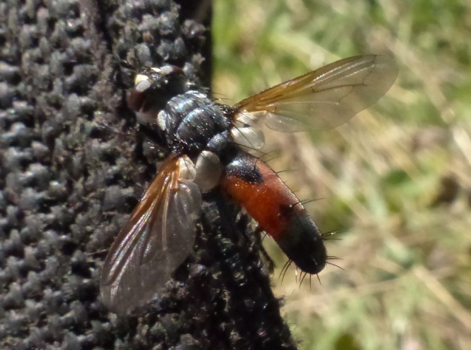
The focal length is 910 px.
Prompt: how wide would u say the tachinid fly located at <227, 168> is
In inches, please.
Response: 0.5 inches.

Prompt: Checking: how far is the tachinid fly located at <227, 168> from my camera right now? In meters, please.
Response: 0.035 meters.

